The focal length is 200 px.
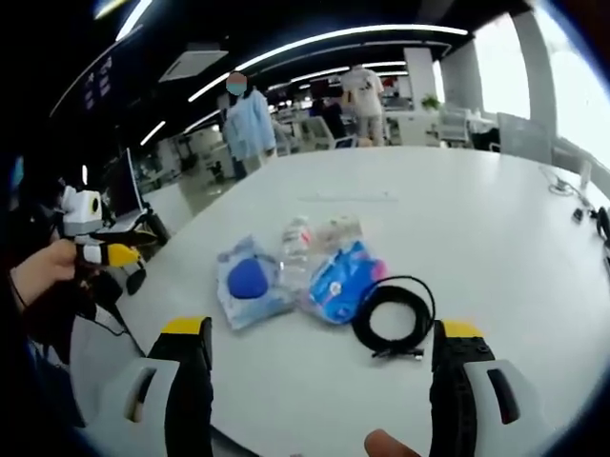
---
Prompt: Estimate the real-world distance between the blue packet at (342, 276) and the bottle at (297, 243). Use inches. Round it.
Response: about 4 inches

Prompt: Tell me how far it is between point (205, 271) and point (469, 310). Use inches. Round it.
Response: about 20 inches

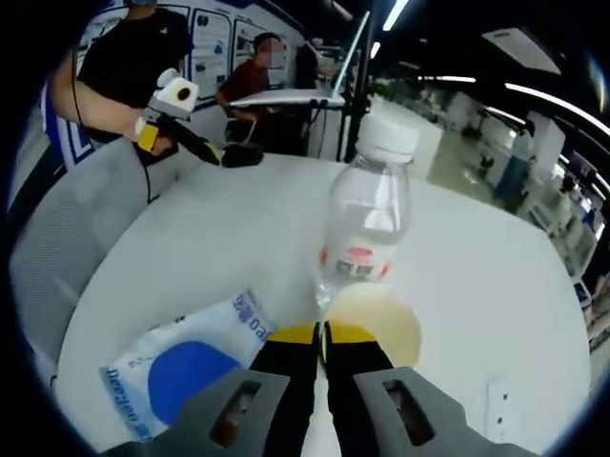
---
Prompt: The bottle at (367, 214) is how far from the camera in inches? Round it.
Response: about 4 inches

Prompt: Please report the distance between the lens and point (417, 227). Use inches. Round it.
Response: about 12 inches

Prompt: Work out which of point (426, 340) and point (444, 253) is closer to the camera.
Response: point (426, 340)

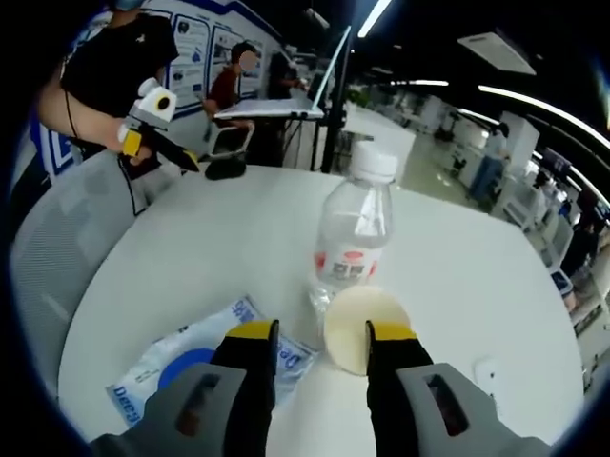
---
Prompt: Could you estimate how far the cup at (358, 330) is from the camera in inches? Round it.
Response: about 5 inches

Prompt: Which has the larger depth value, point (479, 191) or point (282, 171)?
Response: point (479, 191)

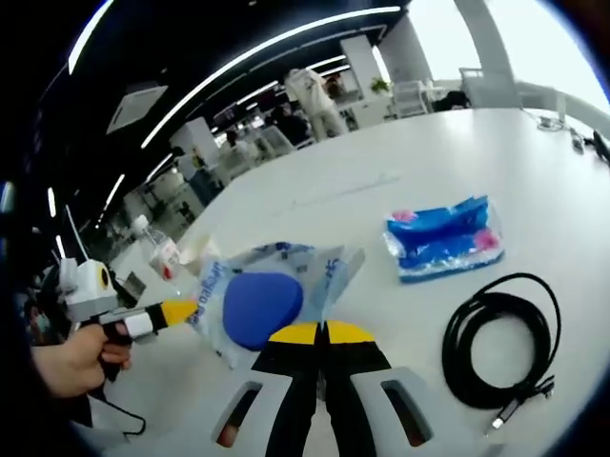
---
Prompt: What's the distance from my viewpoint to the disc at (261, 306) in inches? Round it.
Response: about 6 inches

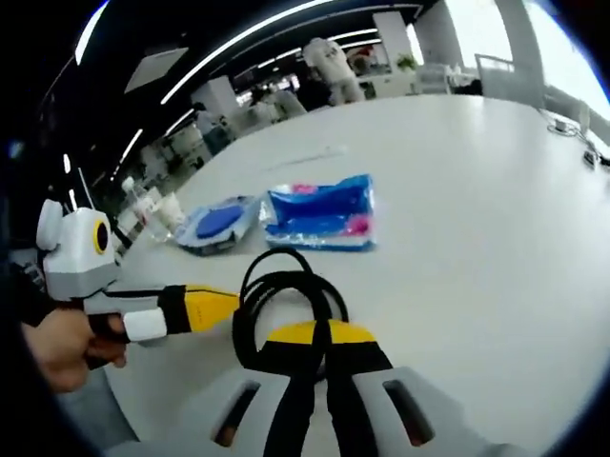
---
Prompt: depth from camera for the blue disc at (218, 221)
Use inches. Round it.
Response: about 12 inches

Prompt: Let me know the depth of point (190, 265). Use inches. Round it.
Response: about 10 inches

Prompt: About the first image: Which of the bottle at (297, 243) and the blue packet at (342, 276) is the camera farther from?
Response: the bottle

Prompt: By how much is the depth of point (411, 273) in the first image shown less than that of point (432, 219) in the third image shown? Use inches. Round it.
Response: 5 inches

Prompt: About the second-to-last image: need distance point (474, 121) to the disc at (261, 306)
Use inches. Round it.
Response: about 34 inches

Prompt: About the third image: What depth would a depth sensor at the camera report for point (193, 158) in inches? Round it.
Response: about 10 inches

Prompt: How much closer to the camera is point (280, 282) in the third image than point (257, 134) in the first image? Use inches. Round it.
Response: 52 inches

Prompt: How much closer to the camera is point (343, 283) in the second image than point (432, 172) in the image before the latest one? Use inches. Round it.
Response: 7 inches

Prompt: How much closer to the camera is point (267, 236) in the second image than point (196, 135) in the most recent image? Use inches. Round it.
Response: 149 inches

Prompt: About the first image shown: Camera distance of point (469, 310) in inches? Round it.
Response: about 8 inches

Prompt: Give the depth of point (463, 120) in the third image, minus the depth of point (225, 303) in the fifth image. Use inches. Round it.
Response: 122 inches

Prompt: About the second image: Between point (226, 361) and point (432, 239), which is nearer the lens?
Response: point (226, 361)

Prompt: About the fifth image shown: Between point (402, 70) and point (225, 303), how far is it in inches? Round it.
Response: about 142 inches

